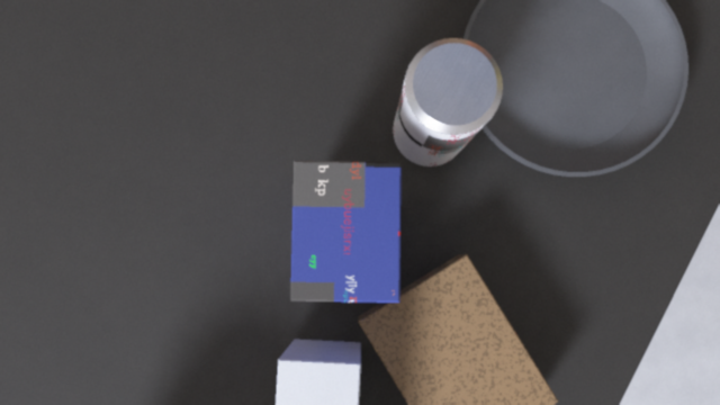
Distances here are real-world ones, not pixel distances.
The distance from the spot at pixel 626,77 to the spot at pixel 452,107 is 202 mm.
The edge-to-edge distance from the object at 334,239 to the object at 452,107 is 25 mm.
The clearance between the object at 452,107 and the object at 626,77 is 4 mm.
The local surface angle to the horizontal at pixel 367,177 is 0 deg.
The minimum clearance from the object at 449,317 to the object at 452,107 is 66 mm.
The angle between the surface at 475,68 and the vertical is 90 deg.
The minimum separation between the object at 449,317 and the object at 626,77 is 77 mm.
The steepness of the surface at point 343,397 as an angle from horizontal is 0 deg.
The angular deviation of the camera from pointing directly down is 5 deg.
